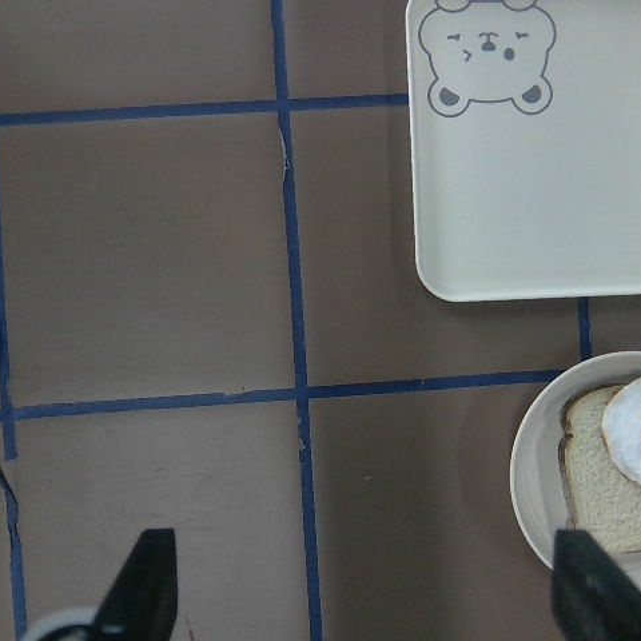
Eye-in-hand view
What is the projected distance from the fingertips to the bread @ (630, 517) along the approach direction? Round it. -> 0.33 meters
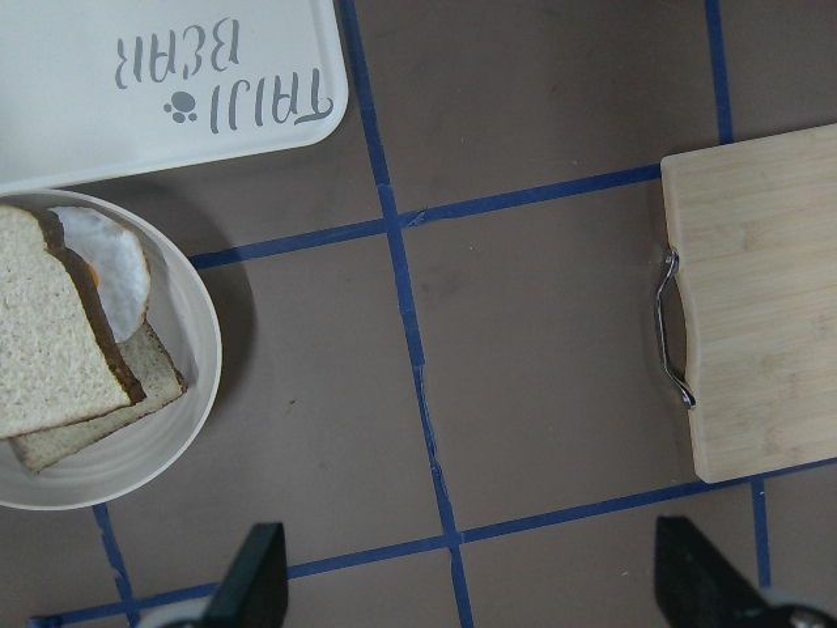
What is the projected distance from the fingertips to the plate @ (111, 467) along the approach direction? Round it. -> 0.24 meters
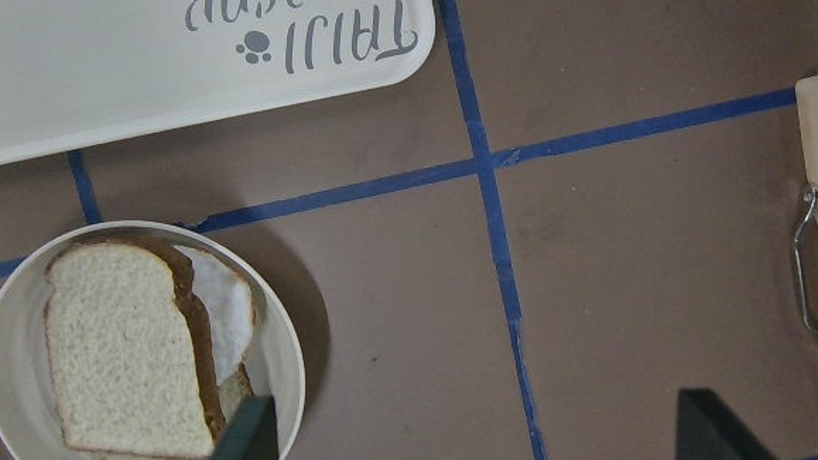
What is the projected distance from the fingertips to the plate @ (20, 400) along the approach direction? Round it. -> 0.24 meters
